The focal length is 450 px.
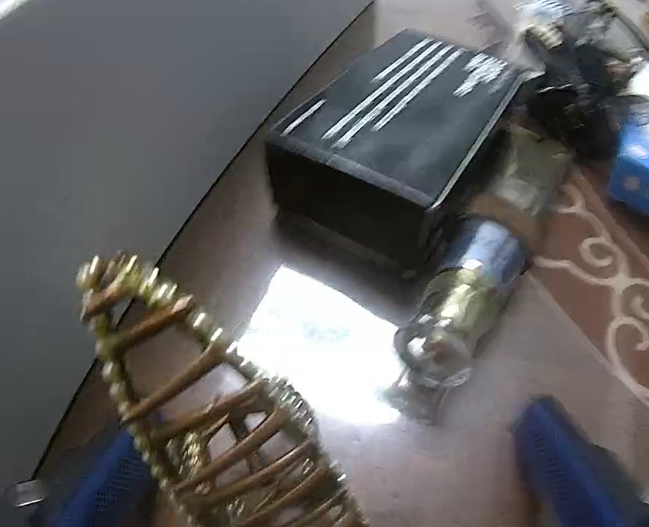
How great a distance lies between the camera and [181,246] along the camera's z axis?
15.4 cm

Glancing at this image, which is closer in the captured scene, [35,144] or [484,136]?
[35,144]

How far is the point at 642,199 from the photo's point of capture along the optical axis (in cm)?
14.8

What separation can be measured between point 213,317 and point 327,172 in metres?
0.057

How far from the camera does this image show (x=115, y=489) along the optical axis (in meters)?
0.079

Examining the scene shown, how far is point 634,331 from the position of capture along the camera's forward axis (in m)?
0.126

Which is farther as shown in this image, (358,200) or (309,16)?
(309,16)

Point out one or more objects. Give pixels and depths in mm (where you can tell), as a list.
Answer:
- glass bottle (466, 295)
- grey partition (61, 100)
- black box (393, 143): 130 mm

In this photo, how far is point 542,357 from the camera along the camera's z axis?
0.406 ft

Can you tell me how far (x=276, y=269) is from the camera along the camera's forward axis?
147 mm

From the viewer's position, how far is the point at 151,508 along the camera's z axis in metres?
0.101

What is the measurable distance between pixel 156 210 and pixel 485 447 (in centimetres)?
12.5

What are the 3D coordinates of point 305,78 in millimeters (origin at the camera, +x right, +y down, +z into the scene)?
(-10, -96, 218)

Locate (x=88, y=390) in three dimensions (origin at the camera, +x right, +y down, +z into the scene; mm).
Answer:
(-75, 39, 123)

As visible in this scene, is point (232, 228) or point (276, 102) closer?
point (232, 228)

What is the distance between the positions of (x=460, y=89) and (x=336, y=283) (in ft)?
0.277

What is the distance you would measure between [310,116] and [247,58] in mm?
46

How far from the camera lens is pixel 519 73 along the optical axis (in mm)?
160
